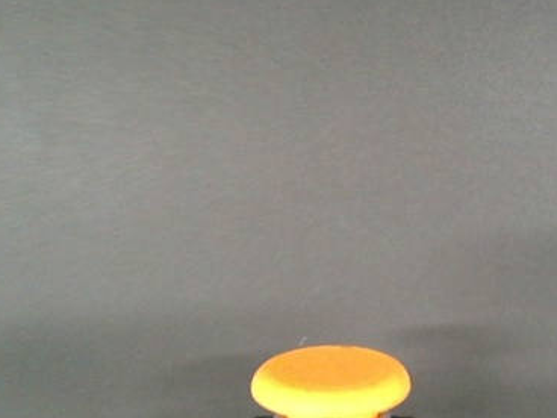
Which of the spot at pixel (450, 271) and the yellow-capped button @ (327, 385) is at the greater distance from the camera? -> The spot at pixel (450, 271)
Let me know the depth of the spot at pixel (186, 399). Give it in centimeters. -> About 23.2 cm
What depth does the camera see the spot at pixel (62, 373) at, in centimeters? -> About 24.0 cm
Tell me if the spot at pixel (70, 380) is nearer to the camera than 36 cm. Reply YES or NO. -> YES
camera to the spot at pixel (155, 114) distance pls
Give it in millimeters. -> About 228 mm
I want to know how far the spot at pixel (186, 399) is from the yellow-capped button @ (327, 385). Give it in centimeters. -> About 10.2 cm
